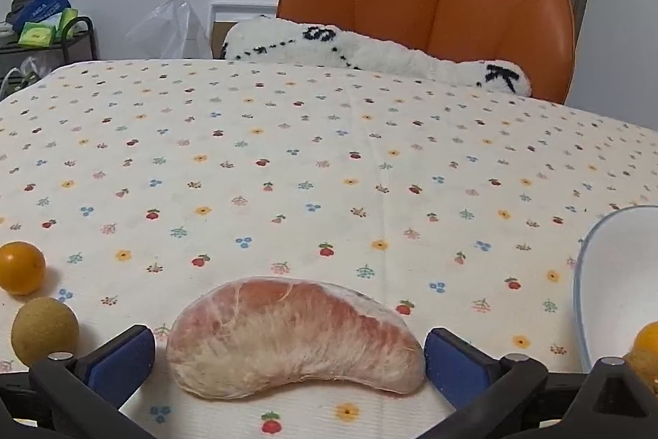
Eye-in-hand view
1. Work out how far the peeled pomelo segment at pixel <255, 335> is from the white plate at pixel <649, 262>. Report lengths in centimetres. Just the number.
18.9
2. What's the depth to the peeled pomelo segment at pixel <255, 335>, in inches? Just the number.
5.6
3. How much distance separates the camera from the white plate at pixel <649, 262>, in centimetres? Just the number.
16.3
